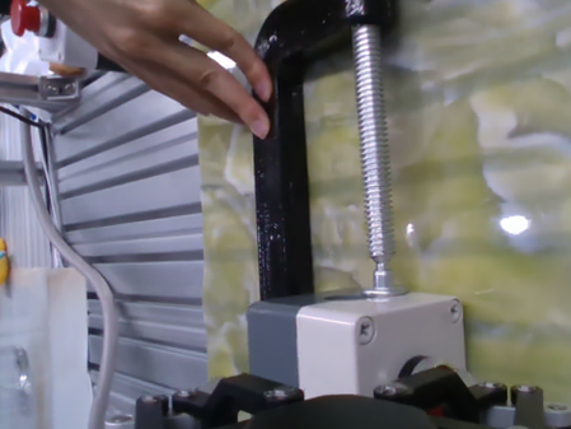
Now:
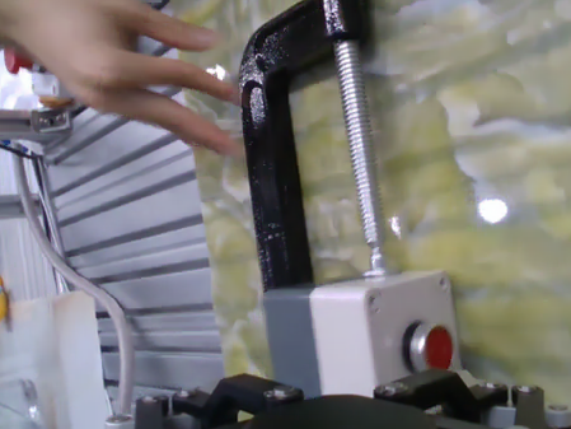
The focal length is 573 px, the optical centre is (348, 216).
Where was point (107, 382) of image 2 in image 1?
[91, 366]
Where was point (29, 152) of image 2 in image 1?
[37, 119]
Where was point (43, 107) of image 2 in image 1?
[53, 74]
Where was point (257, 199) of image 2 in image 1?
[261, 194]
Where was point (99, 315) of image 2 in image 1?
[90, 295]
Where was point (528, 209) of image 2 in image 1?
[563, 240]
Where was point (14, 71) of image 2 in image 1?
[20, 34]
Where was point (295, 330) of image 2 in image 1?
[280, 351]
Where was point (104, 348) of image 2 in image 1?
[92, 330]
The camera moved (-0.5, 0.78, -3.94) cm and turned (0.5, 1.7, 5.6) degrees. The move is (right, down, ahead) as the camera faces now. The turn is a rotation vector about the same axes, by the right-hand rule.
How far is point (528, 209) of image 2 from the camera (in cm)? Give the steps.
Match in image 1: (563, 240)
Lens distortion: small
Corrected for the turn = (563, 240) rotated by (-0.5, -1.7, -5.6) degrees = (545, 225)
Disparity in x = 545 − 528 = 17 px
Pixels from centre = 545 − 348 = 197 px
Depth = (focal length × move right − pixels from centre × move ahead) / disparity = (573 × (-0.5) − 197 × (-3.94)) / 17 = (-286.5 − (-776.18)) / 17 = 489.68 / 17 = 28.8 cm
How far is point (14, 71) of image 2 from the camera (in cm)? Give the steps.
Match in image 1: (20, 34)
Lens distortion: small
Corrected for the turn = (20, 34) rotated by (-0.5, -1.7, -5.6) degrees = (-18, 70)
Disparity in x = -18 − 14 = -32 px
Pixels from centre = -18 − 348 = -366 px
Depth = (focal length × move right − pixels from centre × move ahead) / disparity = (573 × (-0.5) − (-366) × (-3.94)) / (-32) = (-286.5 − 1442.04) / (-32) = -1728.54 / (-32) = 54.0 cm
